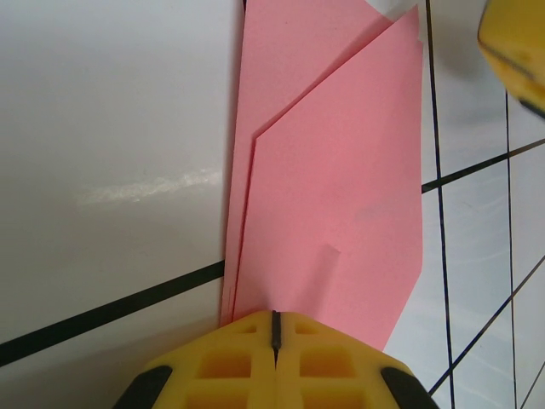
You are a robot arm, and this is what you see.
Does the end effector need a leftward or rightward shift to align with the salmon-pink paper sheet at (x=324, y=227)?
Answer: Right, judging by the image.
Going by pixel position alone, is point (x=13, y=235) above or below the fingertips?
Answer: Point (x=13, y=235) appears above the fingertips in the image.
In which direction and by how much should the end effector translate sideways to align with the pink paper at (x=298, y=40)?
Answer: It comes to 0.007 m right.
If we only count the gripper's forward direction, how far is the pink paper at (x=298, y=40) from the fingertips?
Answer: About 0.043 m.
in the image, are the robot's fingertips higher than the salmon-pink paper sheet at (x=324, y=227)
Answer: No.
